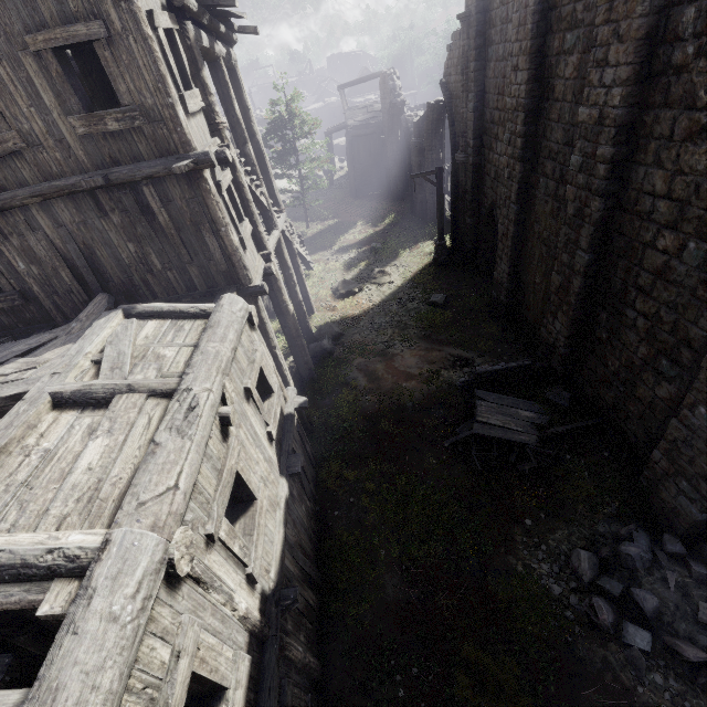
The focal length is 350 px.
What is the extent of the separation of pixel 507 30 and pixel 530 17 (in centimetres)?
269

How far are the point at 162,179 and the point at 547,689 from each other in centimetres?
1158

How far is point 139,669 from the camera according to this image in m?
2.76

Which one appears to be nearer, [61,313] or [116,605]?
[116,605]

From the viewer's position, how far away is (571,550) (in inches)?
305

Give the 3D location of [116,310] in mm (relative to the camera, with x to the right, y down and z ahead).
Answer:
(-4347, -780, 6484)

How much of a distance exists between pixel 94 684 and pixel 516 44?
49.9 feet

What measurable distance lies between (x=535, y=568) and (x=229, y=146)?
11.7 meters

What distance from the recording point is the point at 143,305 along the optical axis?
662 centimetres

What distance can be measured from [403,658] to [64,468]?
21.2ft

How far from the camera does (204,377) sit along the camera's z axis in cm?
466

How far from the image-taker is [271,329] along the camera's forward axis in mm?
9297

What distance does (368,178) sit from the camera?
31047mm

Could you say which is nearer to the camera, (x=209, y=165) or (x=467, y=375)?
(x=209, y=165)

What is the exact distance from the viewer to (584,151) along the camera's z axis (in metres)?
8.14

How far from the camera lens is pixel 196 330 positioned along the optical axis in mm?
6340

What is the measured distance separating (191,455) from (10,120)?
745 centimetres

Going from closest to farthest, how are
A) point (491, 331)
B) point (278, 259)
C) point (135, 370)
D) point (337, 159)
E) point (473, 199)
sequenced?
1. point (135, 370)
2. point (278, 259)
3. point (491, 331)
4. point (473, 199)
5. point (337, 159)

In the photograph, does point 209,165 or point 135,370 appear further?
point 209,165

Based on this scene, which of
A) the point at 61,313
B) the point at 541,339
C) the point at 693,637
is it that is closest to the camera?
the point at 693,637

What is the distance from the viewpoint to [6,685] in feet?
17.7

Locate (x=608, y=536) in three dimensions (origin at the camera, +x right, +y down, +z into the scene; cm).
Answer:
(567, 407, 787)

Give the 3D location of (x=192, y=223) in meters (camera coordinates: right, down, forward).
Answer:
(-3.47, -2.80, 7.64)
